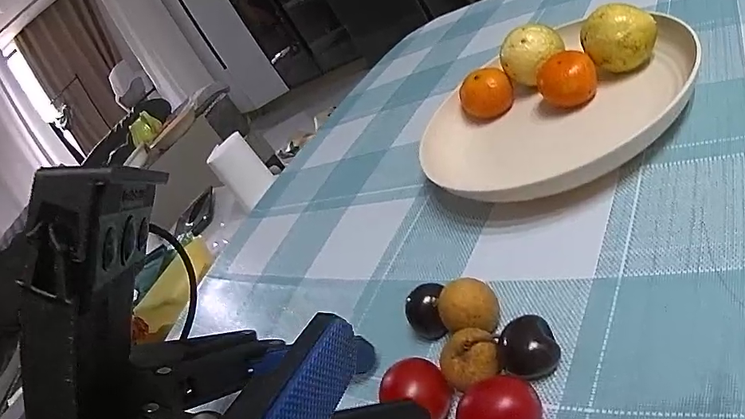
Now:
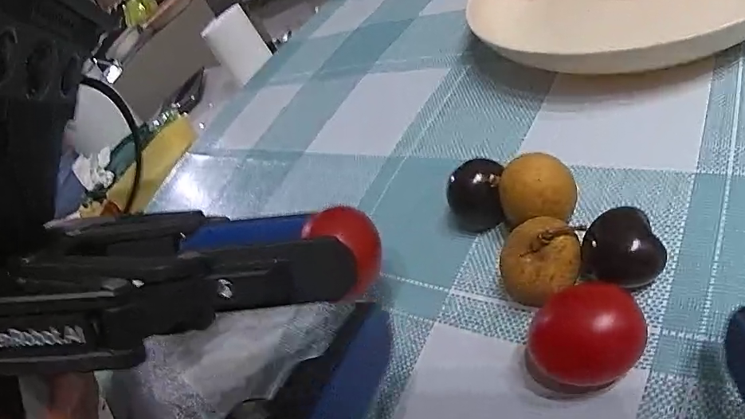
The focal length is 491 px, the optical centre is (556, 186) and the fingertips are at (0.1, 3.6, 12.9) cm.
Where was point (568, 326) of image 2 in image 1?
[480, 407]
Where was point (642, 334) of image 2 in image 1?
[537, 410]
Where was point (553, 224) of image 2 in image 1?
[474, 334]
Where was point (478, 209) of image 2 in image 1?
[429, 323]
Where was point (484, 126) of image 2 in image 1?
[439, 251]
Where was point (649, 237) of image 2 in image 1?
[544, 339]
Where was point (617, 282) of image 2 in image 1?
[522, 374]
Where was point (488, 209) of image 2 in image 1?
[436, 322]
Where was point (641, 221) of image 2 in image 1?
[537, 327]
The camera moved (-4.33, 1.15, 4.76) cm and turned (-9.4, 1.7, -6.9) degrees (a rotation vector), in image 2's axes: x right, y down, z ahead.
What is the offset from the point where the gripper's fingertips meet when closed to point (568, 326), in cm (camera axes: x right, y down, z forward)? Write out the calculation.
Match in image 1: (480, 407)
Lens distortion: too large to triangulate
Estimated depth ≈ 11.9 cm
Right of the camera = (x - centre x) * depth / focal length = (568 - 556) * 11.9 / 491 = 0.3 cm
Down from the camera = (y - centre y) * depth / focal length = (326 - 186) * 11.9 / 491 = 3.4 cm
Offset = (right, down, depth) - fingertips = (0.3, 3.4, 11.9) - (0.1, 3.6, 12.9) = (0.2, -0.2, -1.0) cm
Would the fingertips close on that exact spot? yes
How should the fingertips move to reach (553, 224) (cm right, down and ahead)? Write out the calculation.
Match in image 1: (474, 334)
Lens distortion: small
With the camera's turn undone = (474, 334) rotated by (9.4, -1.7, 6.9) degrees = (450, 239)
Disparity in x = 450 - 553 = -103 px
Pixels from centre = 450 - 556 = -106 px
Depth = (focal length * move right - pixels from centre * move ahead) / disparity = (491 * (-4.33) - (-106) * 4.76) / (-103) = (-2126.03 - (-504.56)) / (-103) = -1621.47 / (-103) = 15.7 cm
Right of the camera = (x - centre x) * depth / focal length = (553 - 556) * 15.7 / 491 = -0.1 cm
Down from the camera = (y - centre y) * depth / focal length = (224 - 186) * 15.7 / 491 = 1.2 cm
Offset = (right, down, depth) - fingertips = (-0.1, 1.2, 15.7) - (0.1, 3.6, 12.9) = (-0.2, -2.4, 2.8) cm
Would the fingertips close on that exact spot? no
